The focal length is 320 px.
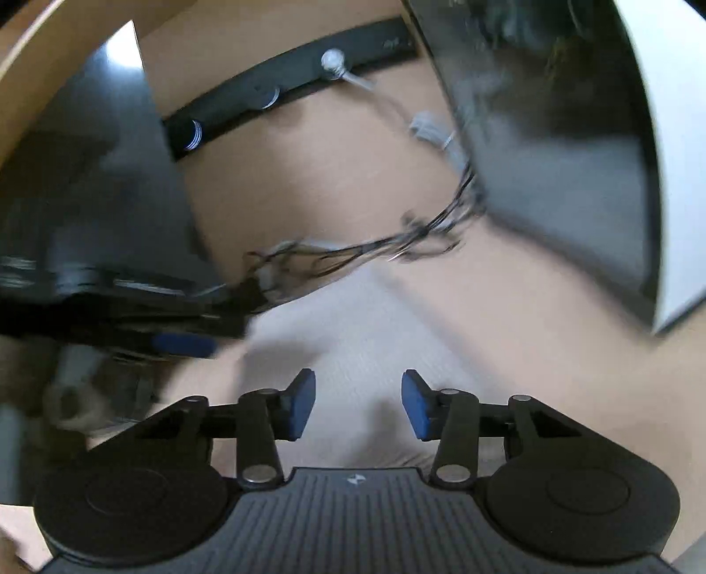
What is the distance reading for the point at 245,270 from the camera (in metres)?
0.557

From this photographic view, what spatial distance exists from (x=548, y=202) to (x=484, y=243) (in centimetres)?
11.4

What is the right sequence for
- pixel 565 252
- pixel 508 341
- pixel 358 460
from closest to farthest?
pixel 358 460, pixel 508 341, pixel 565 252

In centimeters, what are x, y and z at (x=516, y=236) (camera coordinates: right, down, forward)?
(21.3, -8.2, 40.4)

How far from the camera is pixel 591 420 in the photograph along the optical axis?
15.5 centimetres

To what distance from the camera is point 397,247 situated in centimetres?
51.9

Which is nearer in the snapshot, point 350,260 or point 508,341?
point 508,341

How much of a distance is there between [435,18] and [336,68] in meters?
0.171

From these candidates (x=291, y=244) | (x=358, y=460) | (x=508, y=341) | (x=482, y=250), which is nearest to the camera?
(x=358, y=460)

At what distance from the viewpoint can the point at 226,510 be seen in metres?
0.045

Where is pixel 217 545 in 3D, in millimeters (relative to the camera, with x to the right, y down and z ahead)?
(-21, 38, 36)

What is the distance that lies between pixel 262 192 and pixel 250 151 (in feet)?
0.240

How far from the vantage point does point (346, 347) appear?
1.088ft

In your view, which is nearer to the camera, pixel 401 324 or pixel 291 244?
pixel 401 324

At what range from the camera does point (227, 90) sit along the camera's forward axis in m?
0.419

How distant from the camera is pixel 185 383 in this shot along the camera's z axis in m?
0.392

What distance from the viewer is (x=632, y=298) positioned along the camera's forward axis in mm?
217

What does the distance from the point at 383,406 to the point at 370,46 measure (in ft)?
1.634

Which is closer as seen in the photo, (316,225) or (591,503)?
(591,503)

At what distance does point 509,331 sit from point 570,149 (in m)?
0.189

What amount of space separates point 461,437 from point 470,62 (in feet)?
1.438

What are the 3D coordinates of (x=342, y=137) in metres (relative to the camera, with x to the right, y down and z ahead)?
(-0.024, -0.254, 0.484)

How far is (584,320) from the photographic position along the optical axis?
0.227 meters
